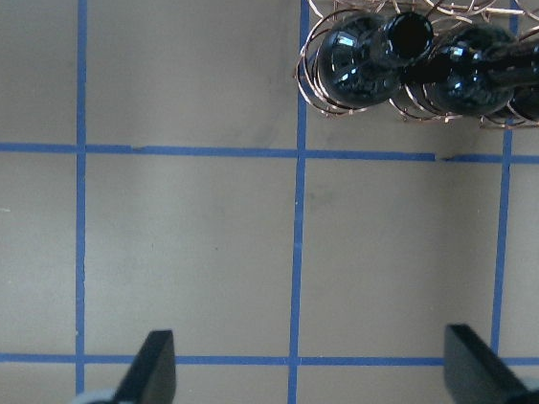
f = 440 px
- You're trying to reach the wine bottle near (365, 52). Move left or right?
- For the wine bottle near (365, 52), it's right.
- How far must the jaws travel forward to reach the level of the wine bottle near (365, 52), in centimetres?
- Roughly 17.2cm ahead of the tips.
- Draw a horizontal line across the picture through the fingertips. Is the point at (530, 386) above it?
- No.
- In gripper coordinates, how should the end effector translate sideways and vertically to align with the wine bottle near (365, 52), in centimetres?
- It's 5.4cm right and 13.1cm up in the gripper's frame.
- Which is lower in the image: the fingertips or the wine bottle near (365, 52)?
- In the image, the fingertips appear lower than the wine bottle near (365, 52).
